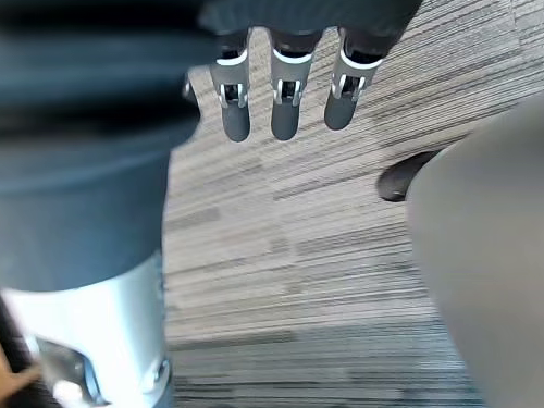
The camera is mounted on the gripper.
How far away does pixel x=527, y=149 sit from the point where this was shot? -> 0.185 m
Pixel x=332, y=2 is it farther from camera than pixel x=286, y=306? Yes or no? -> no
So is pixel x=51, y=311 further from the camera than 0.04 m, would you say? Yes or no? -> yes
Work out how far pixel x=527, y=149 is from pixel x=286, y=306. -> 0.885 m
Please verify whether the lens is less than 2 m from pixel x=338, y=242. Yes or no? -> yes
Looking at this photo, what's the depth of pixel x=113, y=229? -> 0.071 m
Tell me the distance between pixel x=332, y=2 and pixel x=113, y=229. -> 0.065 m
